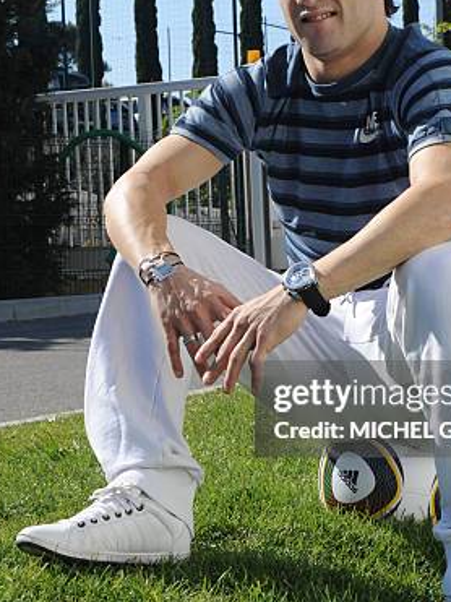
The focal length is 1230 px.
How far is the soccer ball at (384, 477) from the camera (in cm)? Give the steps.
Endpoints: (317, 477), (437, 484)
Real size ≈ 32.4 cm
Size in the image = √((437 - 317)² + (484 - 477)²) = 120 px
Depth = focal length × real size / size in the image = 1230 × 32.4 / 120 = 332.1 cm
